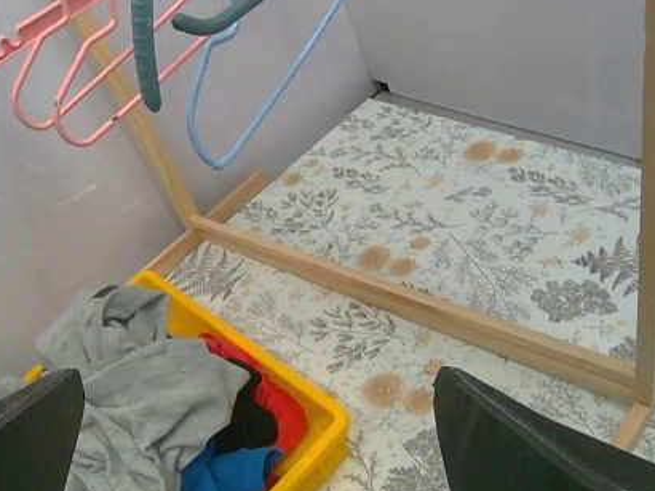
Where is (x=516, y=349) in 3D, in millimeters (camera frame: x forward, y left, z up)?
(578, -169, -95)

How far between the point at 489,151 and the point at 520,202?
105 mm

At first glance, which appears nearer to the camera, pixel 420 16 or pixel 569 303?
pixel 569 303

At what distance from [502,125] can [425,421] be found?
17.40 inches

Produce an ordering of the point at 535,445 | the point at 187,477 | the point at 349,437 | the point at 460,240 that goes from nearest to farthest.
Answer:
the point at 535,445 < the point at 187,477 < the point at 349,437 < the point at 460,240

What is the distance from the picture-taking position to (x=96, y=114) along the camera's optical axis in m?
0.771

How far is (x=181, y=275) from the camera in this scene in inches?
33.01

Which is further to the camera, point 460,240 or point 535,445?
point 460,240

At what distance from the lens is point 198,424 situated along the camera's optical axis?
49.4 centimetres

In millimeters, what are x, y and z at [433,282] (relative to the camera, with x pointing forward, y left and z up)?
(690, -112, -41)

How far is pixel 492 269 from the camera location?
67.8 cm

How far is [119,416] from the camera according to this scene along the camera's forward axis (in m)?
0.482

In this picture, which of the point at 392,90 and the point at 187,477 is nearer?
the point at 187,477

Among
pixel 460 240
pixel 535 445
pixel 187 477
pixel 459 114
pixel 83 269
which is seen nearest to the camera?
pixel 535 445

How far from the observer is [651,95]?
12.89 inches

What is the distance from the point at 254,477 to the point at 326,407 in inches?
3.42

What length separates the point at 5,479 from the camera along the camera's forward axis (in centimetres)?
9.7

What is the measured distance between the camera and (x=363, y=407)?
0.605 m

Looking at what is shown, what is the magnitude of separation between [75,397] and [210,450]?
1.333ft

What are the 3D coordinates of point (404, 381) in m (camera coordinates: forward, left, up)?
(0.611, -0.074, -0.132)

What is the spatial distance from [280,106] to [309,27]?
4.53 inches

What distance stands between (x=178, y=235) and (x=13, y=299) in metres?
0.246

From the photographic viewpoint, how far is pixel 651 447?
50.1cm
